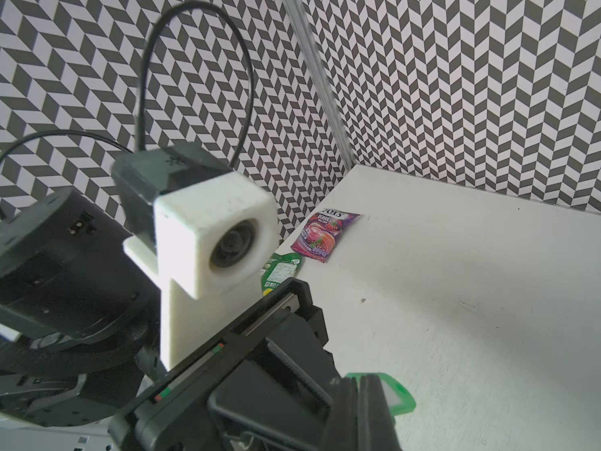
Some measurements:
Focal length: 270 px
Say which is more distant from the camera: the surface at (305, 176) or the surface at (282, 337).
surface at (305, 176)
Say which is more distant from the camera: the surface at (335, 250) or the surface at (48, 68).
surface at (335, 250)
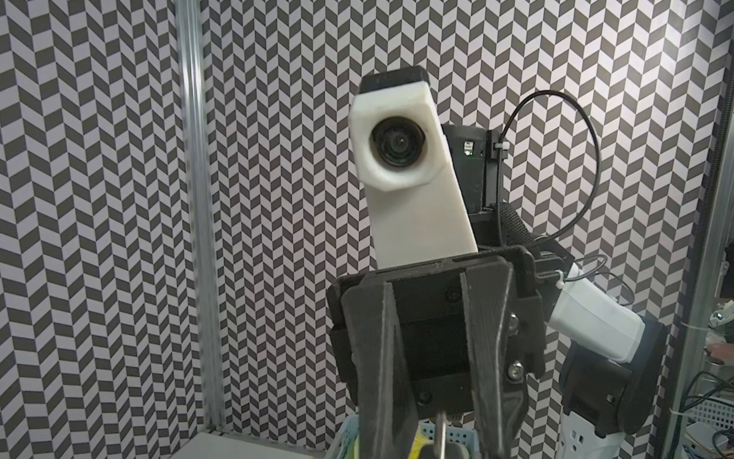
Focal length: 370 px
Say which is more distant from the camera: the surface at (199, 207) or the surface at (697, 15).
surface at (199, 207)
Say which is more distant from the camera: the surface at (645, 127) or the surface at (178, 120).
surface at (178, 120)
